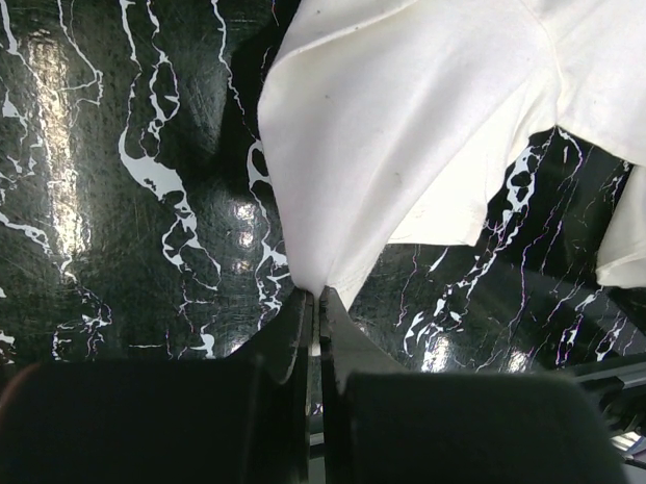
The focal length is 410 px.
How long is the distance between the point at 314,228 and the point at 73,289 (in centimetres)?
12.5

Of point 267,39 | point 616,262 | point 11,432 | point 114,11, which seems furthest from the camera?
point 616,262

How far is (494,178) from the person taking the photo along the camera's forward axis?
23.1cm

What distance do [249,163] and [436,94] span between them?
90 millimetres

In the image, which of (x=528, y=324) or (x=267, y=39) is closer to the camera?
(x=267, y=39)

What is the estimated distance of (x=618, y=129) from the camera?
253 millimetres

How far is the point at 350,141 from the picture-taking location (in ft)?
0.51

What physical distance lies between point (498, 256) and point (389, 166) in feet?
0.52

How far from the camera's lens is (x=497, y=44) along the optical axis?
0.18 metres

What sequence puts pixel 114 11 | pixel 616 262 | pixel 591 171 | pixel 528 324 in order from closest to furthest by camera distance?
1. pixel 114 11
2. pixel 591 171
3. pixel 616 262
4. pixel 528 324

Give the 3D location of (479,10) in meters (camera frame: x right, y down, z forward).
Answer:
(0.069, -0.102, 0.177)

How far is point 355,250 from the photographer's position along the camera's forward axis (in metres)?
0.16

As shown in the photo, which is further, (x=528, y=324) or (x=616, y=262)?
(x=528, y=324)

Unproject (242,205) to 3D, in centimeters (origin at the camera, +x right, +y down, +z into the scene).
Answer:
(-4.0, -1.8, 20.1)

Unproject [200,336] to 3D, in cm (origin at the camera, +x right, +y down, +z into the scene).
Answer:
(-6.8, 5.3, 22.5)

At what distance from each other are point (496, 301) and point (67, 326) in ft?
0.91

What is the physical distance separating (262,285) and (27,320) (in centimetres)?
11.2

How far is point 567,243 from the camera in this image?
303mm

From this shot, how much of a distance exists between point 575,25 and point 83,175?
25.0cm

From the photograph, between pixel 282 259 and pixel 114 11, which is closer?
pixel 114 11

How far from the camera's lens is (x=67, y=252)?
0.18m

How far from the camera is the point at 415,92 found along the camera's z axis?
0.17 meters

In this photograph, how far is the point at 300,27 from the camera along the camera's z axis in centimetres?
15.5
